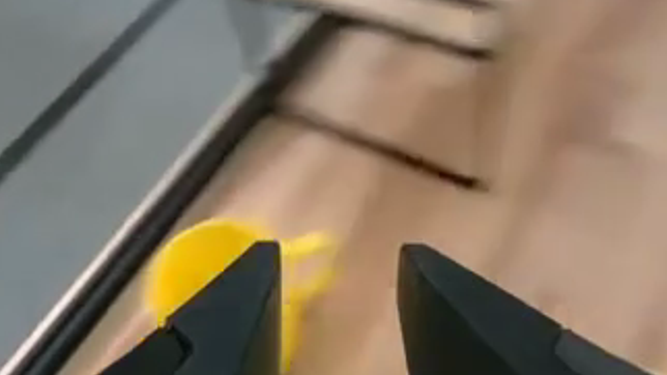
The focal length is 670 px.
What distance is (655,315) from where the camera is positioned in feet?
1.43

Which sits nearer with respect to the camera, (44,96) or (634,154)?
(634,154)

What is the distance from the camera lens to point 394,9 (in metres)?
0.45

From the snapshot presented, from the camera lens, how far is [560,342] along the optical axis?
0.243 ft

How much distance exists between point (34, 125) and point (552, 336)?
2.00 meters

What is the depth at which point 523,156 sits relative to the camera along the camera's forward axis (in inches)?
19.95

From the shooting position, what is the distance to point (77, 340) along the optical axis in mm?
495

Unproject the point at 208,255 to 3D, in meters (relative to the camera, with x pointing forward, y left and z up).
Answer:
(0.438, 0.083, -0.045)

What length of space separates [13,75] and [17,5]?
1.120 ft

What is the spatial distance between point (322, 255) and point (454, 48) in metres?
0.17

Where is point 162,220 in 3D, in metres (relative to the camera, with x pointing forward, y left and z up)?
(0.530, 0.138, -0.026)

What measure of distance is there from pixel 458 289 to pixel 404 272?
0.048ft

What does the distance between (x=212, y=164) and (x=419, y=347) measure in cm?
47.5

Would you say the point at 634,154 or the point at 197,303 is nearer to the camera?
the point at 197,303

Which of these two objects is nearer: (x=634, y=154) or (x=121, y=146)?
(x=634, y=154)

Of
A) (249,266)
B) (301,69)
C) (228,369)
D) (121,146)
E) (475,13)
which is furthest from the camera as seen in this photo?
(121,146)

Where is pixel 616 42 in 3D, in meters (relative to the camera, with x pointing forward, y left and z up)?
(0.542, -0.222, 0.115)

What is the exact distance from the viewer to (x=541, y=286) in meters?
0.46

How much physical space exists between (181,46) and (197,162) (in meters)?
1.46

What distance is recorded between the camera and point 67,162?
177.1 centimetres

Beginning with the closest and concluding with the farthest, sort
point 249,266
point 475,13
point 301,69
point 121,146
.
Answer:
point 249,266
point 475,13
point 301,69
point 121,146

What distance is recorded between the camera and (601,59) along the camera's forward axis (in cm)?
53.7

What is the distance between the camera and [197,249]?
433 millimetres
